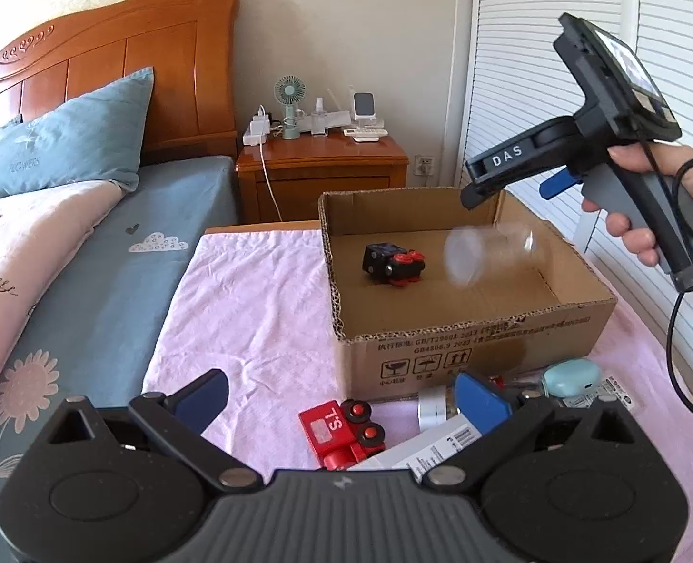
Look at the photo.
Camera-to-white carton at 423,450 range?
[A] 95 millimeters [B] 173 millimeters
B
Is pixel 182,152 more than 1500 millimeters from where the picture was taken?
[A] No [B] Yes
A
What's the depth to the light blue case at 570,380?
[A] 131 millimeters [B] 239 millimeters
B
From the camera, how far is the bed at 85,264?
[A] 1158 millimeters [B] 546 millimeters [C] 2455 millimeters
B
